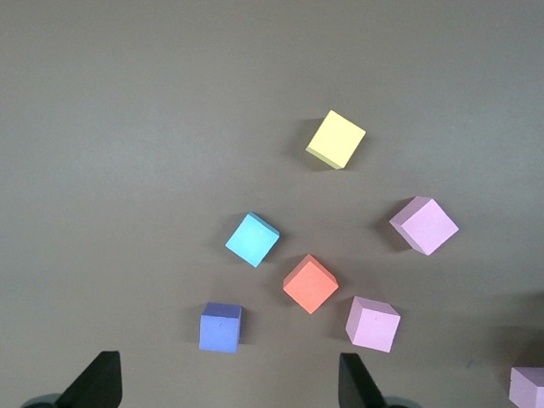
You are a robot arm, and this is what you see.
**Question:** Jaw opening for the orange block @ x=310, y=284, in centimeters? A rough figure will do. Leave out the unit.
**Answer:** 7

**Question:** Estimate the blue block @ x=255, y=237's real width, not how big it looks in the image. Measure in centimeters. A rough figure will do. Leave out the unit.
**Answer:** 6

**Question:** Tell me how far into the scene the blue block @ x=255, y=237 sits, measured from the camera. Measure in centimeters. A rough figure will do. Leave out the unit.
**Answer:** 57

